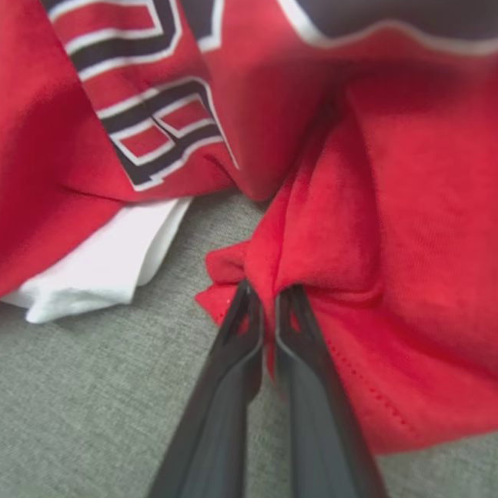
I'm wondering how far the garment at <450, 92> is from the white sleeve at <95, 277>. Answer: Looks like 10.4 centimetres.
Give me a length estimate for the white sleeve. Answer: About 5.6 centimetres.
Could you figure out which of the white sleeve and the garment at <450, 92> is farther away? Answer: It's the white sleeve.
